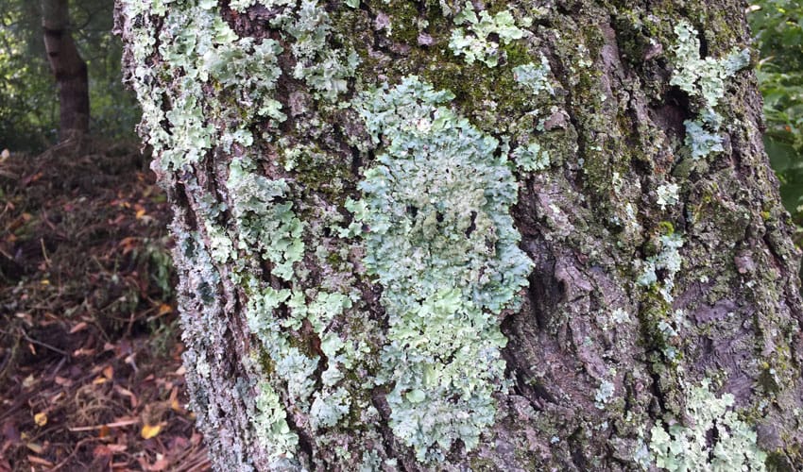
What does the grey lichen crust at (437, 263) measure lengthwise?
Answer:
21.5 cm
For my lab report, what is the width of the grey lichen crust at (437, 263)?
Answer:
9.2 cm
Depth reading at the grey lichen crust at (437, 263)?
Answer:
39.0 cm
